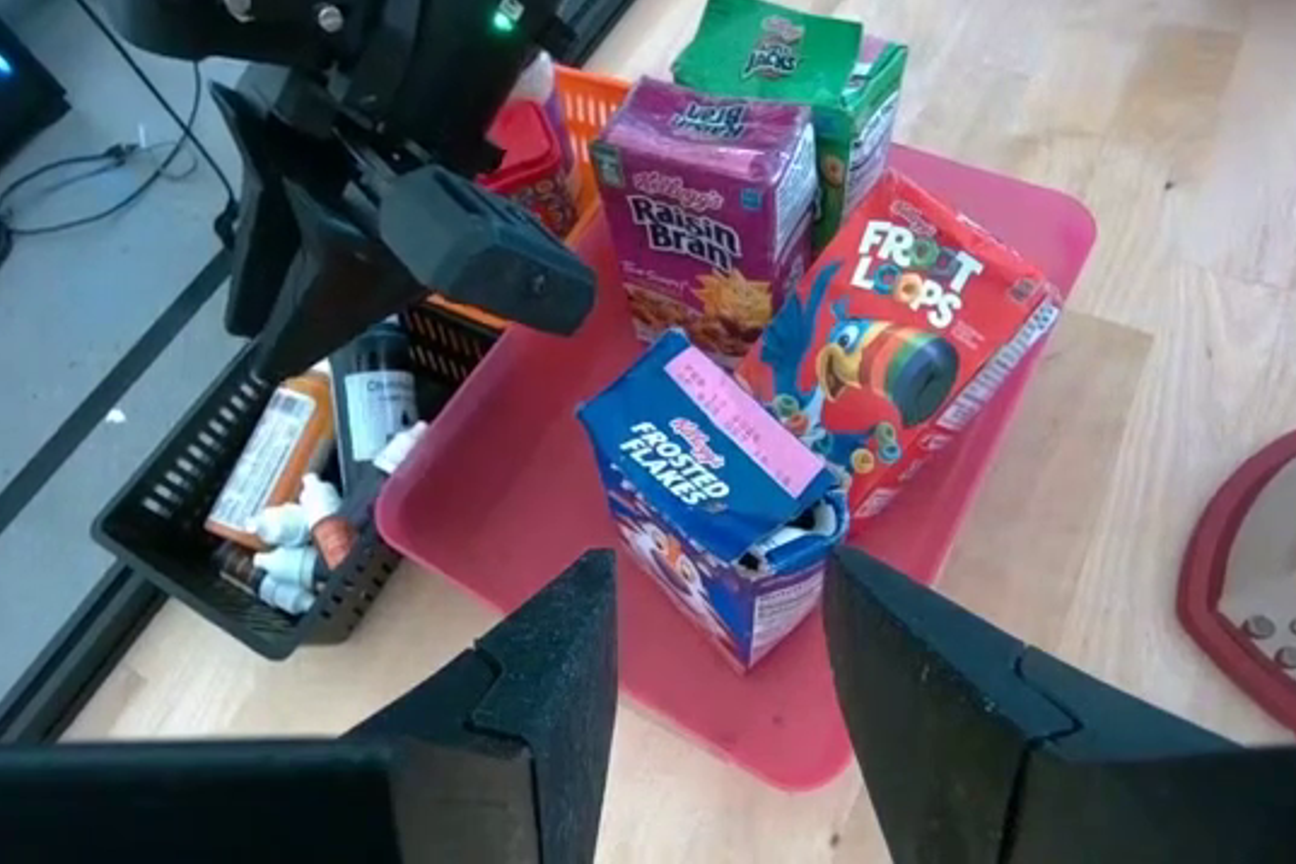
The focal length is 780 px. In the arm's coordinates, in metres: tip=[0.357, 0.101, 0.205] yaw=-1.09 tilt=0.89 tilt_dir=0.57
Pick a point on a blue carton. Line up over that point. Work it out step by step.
Blue carton: pixel (725, 493)
Spot straight below the gripper: (728, 755)
Offset right in the picture ≈ 0.002 m
Offset up in the picture ≈ 0.056 m
Picture right, in the arm's axes = (cos(yaw), sin(yaw)) = (cos(-1.09), sin(-1.09)) = (0.462, -0.887)
Picture up, in the arm's axes = (-sin(yaw), cos(yaw)) = (0.887, 0.462)
Move = offset right × picture right + offset up × picture up = 0.002 × (0.462, -0.887) + 0.056 × (0.887, 0.462) = (0.051, 0.024) m
Target = tip + move = (0.357, 0.101) + (0.051, 0.024) = (0.408, 0.125) m
Length of the move = √(0.051² + 0.024²) = 0.056 m
Lined up already (within 0.02 m)? 0.056 ≥ 0.02, so no
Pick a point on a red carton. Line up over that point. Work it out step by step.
Red carton: pixel (908, 324)
Spot straight below the gripper: (728, 755)
Offset right in the picture ≈ 0.070 m
Offset up in the picture ≈ 0.135 m
Picture right, in the arm's axes = (cos(yaw), sin(yaw)) = (cos(-1.09), sin(-1.09)) = (0.462, -0.887)
Picture up, in the arm's axes = (-sin(yaw), cos(yaw)) = (0.887, 0.462)
Move = offset right × picture right + offset up × picture up = 0.070 × (0.462, -0.887) + 0.135 × (0.887, 0.462) = (0.152, 0.000) m
Target = tip + move = (0.357, 0.101) + (0.152, 0.000) = (0.509, 0.101) m
Length of the move = √(0.152² + 0.000²) = 0.152 m
Lined up already (within 0.02 m)? 0.152 ≥ 0.02, so no
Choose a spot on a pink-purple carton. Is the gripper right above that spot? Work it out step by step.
Pink-purple carton: pixel (703, 155)
Spot straight below the gripper: (728, 755)
Offset right in the picture ≈ 0.001 m
Offset up in the picture ≈ 0.180 m
Picture right, in the arm's axes = (cos(yaw), sin(yaw)) = (cos(-1.09), sin(-1.09)) = (0.462, -0.887)
Picture up, in the arm's axes = (-sin(yaw), cos(yaw)) = (0.887, 0.462)
Move = offset right × picture right + offset up × picture up = 0.001 × (0.462, -0.887) + 0.180 × (0.887, 0.462) = (0.160, 0.082) m
Target = tip + move = (0.357, 0.101) + (0.160, 0.082) = (0.517, 0.183) m
Length of the move = √(0.160² + 0.082²) = 0.180 m
Lined up (within 0.02 m)? 0.180 ≥ 0.02, so no
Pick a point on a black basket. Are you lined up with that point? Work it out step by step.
Black basket: pixel (146, 527)
Spot straight below the gripper: (728, 755)
Offset right in the picture ≈ -0.238 m
Offset up in the picture ≈ 0.093 m
Picture right, in the arm's axes = (cos(yaw), sin(yaw)) = (cos(-1.09), sin(-1.09)) = (0.462, -0.887)
Picture up, in the arm's axes = (-sin(yaw), cos(yaw)) = (0.887, 0.462)
Move = offset right × picture right + offset up × picture up = -0.238 × (0.462, -0.887) + 0.093 × (0.887, 0.462) = (-0.027, 0.254) m
Target = tip + move = (0.357, 0.101) + (-0.027, 0.254) = (0.330, 0.355) m
Length of the move = √((-0.027)² + 0.254²) = 0.255 m
Lined up (within 0.02 m)? 0.255 ≥ 0.02, so no
